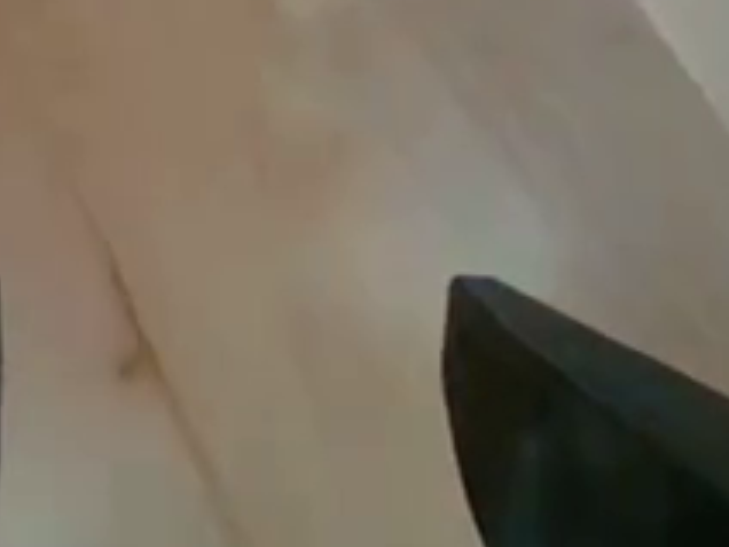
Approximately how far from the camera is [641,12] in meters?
0.16

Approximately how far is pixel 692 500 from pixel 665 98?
0.308 ft

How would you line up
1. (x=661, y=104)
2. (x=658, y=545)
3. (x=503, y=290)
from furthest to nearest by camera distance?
(x=661, y=104) → (x=503, y=290) → (x=658, y=545)

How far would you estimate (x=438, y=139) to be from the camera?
0.541 ft

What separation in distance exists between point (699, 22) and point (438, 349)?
0.06 metres

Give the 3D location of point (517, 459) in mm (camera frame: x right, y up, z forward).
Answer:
(12, -15, 97)

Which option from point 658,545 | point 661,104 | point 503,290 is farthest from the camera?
point 661,104

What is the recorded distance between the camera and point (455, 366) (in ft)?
0.36

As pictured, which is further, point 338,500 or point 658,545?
point 338,500

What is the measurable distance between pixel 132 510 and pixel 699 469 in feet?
0.38

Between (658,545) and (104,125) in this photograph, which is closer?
(658,545)

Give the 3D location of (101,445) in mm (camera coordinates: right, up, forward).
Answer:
(-41, -27, 175)

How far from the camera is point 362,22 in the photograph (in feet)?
0.55

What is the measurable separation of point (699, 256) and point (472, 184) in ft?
0.10

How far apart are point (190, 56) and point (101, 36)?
16 millimetres

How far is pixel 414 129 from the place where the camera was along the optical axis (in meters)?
0.17

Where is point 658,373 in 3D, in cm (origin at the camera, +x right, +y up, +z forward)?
(2.2, -0.7, 9.2)

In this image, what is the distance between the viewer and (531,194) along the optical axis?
16.2cm

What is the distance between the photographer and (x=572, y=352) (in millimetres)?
94

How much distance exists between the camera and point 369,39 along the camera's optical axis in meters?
0.17

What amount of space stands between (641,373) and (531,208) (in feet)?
0.24

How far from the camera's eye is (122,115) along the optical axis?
17.6 centimetres

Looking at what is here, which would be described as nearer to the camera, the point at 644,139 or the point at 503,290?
the point at 503,290
